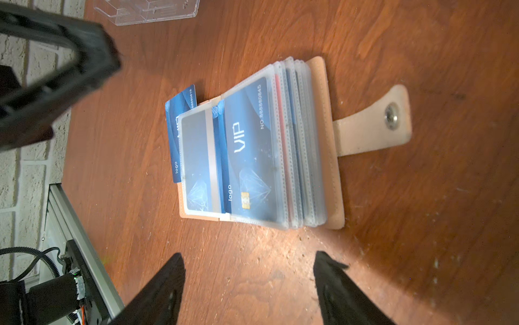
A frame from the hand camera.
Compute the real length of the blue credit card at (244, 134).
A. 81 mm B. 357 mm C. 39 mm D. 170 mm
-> A
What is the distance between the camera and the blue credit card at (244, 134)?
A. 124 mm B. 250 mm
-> A
